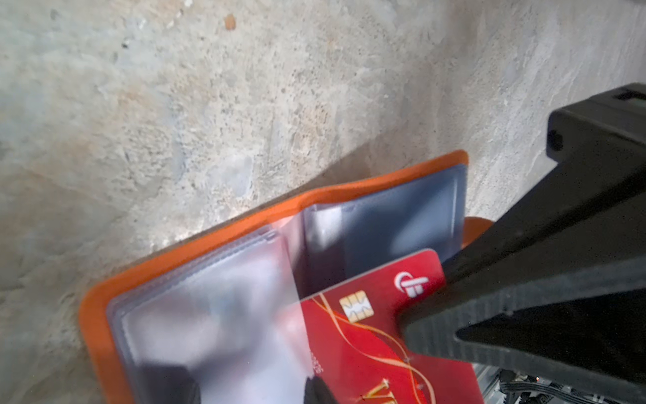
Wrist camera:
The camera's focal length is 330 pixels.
the red credit card at pixel (x=373, y=371) z distance from camera	13 cm
distance camera to the surface at (x=437, y=224)	14 cm
the surface at (x=172, y=191) distance to camera	8 cm
sensor-to-surface at (x=357, y=234) distance	13 cm
farther object (the surface at (x=239, y=171) | the surface at (x=387, y=146))	The surface at (x=387, y=146)
the surface at (x=236, y=249) depth from viewpoint	10 cm
